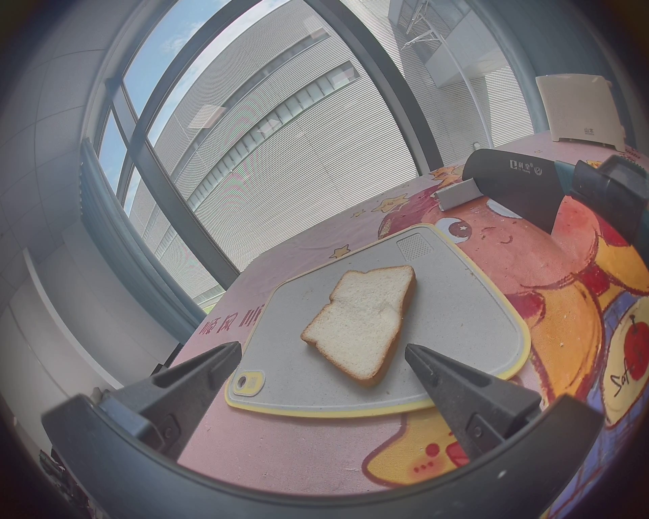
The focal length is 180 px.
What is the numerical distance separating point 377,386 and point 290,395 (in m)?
0.062

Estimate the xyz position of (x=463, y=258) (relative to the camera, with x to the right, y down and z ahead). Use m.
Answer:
(0.109, 0.000, 0.117)

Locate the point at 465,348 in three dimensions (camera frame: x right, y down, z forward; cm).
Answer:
(7.3, 4.7, 7.1)

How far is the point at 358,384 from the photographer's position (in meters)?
0.088

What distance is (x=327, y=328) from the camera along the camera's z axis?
0.122 m

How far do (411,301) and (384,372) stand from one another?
0.053 m

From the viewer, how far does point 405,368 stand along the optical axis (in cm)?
8.4

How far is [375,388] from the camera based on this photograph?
0.082 meters

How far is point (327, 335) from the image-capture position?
0.386 feet

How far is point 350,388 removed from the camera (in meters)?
0.090

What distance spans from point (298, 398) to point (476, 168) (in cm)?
27.7

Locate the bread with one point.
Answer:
[362, 320]

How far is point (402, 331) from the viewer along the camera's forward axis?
101 millimetres

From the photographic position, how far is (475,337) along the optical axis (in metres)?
0.072
